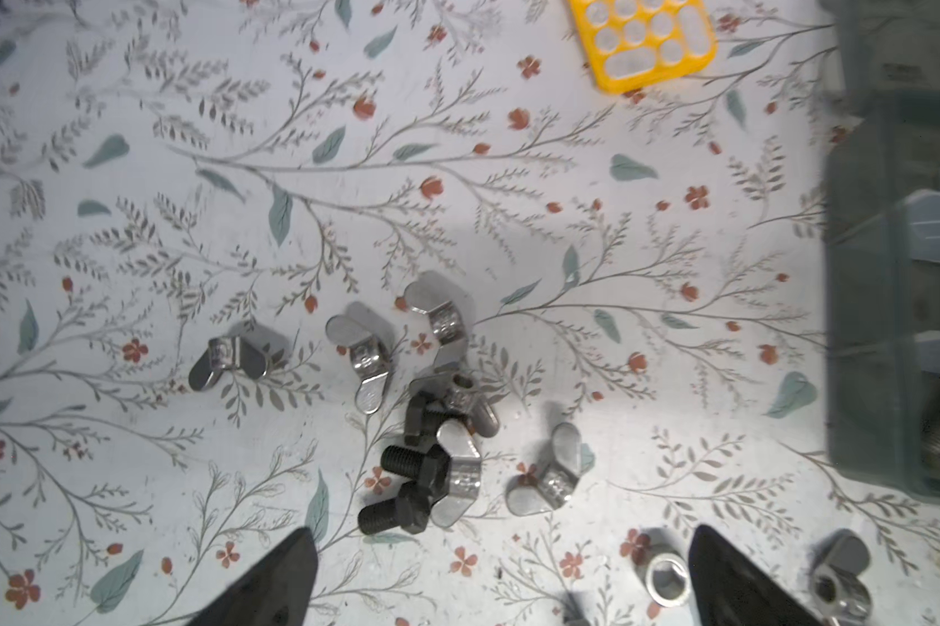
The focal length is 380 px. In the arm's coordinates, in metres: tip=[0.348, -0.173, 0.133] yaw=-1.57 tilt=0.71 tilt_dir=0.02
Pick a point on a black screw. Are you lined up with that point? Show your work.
Black screw: at (403, 511)
Where the gripper would land if lowered straight down: (501, 487)
Gap right in the picture ≈ -0.049 m
Gap up in the picture ≈ -0.008 m
Picture right, in the arm's axes = (cos(yaw), sin(yaw)) = (cos(-1.57), sin(-1.57)) = (0.001, -1.000)
Picture up, in the arm's axes = (-sin(yaw), cos(yaw)) = (1.000, 0.001)
Move = gap right · picture right + gap up · picture up = -0.049 · (0.001, -1.000) + (-0.008) · (1.000, 0.001) = (-0.008, 0.049) m
Target = tip + move = (0.348, -0.173) + (-0.008, 0.049) = (0.340, -0.124) m
Length of the move = √((-0.008)² + 0.049²) = 0.050 m
Lined up (within 0.02 m)? 0.050 ≥ 0.02, so no
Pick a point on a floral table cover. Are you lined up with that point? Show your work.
Floral table cover: at (228, 163)
Where the gripper would land if lowered straight down: (501, 487)
Gap right in the picture ≈ -0.182 m
Gap up in the picture ≈ 0.192 m
Picture right, in the arm's axes = (cos(yaw), sin(yaw)) = (cos(-1.57), sin(-1.57)) = (0.001, -1.000)
Picture up, in the arm's axes = (-sin(yaw), cos(yaw)) = (1.000, 0.001)
Move = gap right · picture right + gap up · picture up = -0.182 · (0.001, -1.000) + 0.192 · (1.000, 0.001) = (0.192, 0.182) m
Target = tip + move = (0.348, -0.173) + (0.192, 0.182) = (0.540, 0.009) m
Length of the move = √(0.192² + 0.182²) = 0.265 m
Lined up (within 0.02 m)? 0.265 ≥ 0.02, so no
